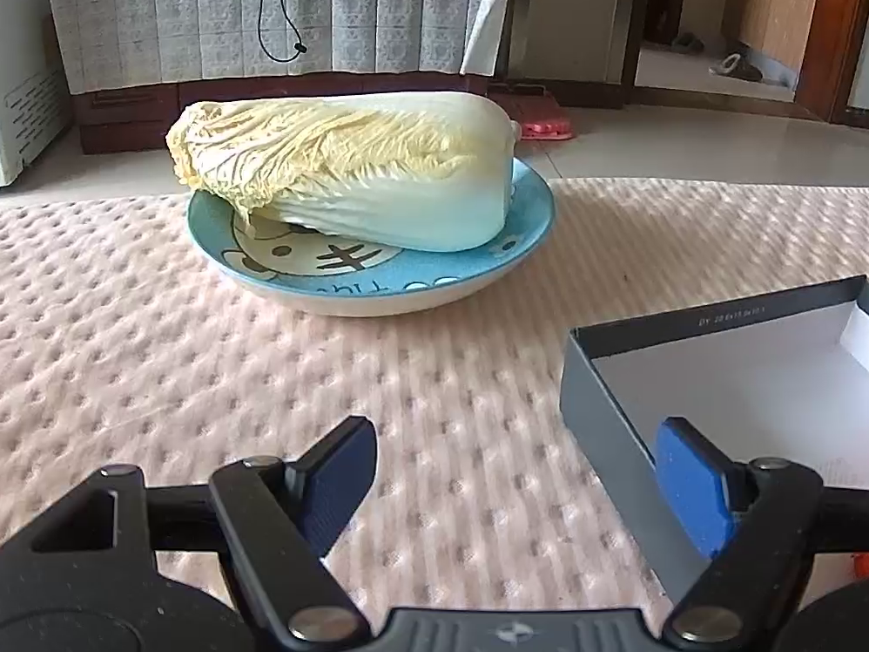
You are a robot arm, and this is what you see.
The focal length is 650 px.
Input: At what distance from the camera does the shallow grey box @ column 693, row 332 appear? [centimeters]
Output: 27.4 centimeters
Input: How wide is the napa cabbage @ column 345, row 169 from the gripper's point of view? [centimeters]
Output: 7.4 centimeters
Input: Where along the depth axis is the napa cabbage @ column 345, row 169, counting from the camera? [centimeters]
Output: 31.4 centimeters
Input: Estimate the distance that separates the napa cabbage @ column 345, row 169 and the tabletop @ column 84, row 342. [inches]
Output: 6.3 inches
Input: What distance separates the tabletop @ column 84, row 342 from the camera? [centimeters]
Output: 26.8 centimeters
